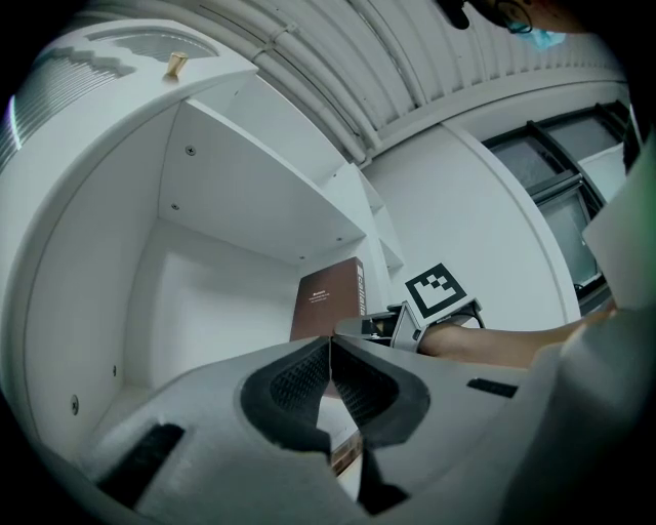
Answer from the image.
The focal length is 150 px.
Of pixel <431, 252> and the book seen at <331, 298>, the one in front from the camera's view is the book seen at <331, 298>.
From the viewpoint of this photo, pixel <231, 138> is 0.134 metres away.
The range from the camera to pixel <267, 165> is 0.177 metres.
